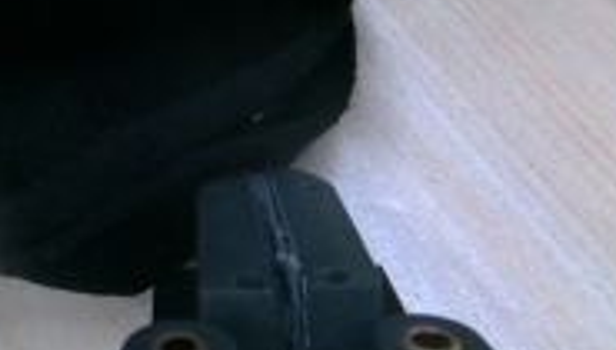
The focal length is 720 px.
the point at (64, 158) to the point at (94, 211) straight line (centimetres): 0.7
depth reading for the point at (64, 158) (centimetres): 8.3
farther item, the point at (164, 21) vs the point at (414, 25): point at (414, 25)
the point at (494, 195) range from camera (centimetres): 12.2
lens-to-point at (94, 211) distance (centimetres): 8.2
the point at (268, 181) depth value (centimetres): 8.9
